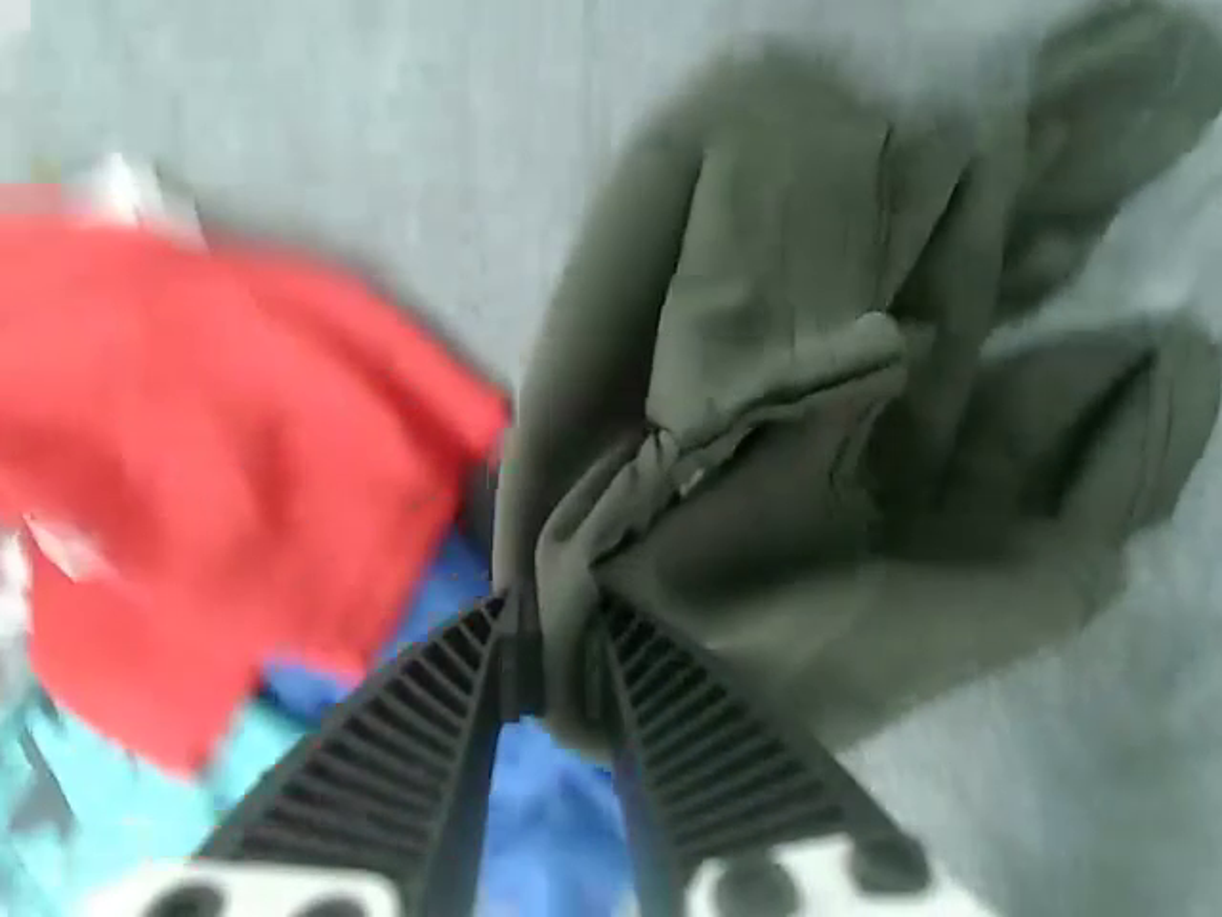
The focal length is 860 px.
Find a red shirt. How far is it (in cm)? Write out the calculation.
Location: (210, 438)
Opposite edges: (125, 748), (269, 250)
Apparent size = √((269 − 125)² + (748 − 250)²) = 518 px
Physical size ≈ 15.6 cm
Depth = focal length × physical size / apparent size = 860 × 15.6 / 518 = 25.9 cm
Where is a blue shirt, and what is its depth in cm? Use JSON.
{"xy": [312, 690], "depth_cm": 24.2}
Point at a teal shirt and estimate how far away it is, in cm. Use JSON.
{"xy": [56, 805], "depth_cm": 26.1}
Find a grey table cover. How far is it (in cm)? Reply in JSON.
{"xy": [344, 136], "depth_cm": 30.6}
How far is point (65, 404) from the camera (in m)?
0.256
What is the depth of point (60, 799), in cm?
26.0
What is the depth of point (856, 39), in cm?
26.7
